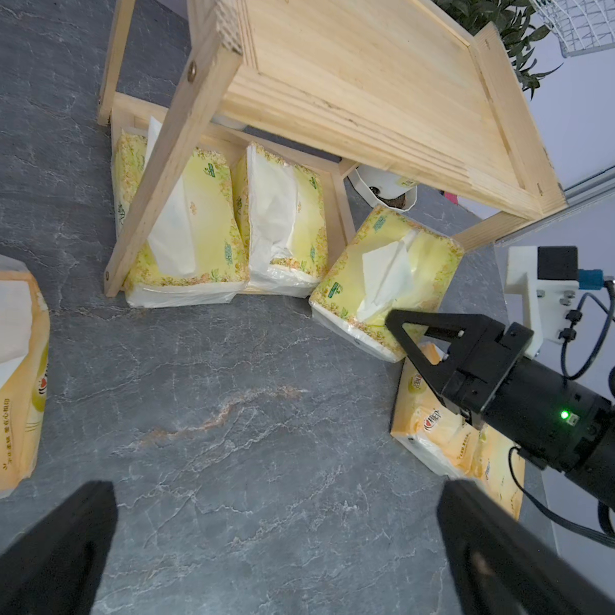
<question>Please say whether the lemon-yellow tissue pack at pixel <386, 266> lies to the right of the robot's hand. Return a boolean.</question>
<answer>true</answer>
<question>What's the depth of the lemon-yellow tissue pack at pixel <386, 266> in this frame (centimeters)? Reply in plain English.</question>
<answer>31.7 cm, roughly.</answer>
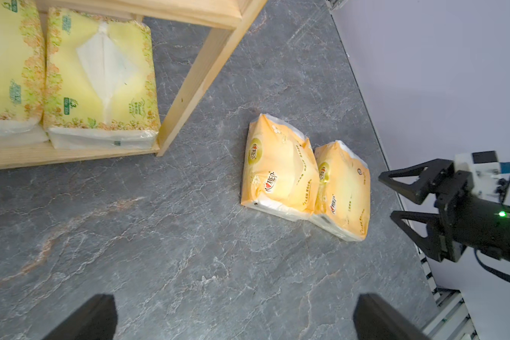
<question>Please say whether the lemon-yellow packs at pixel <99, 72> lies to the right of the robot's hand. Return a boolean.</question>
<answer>false</answer>
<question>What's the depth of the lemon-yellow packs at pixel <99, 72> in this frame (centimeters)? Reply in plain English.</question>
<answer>23.8 cm, roughly.</answer>
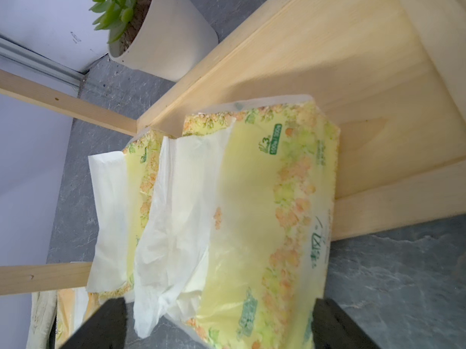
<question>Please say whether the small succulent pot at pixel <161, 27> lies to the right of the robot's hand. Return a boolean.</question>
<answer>false</answer>
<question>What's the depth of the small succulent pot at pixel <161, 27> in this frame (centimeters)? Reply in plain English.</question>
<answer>22.7 cm, roughly.</answer>
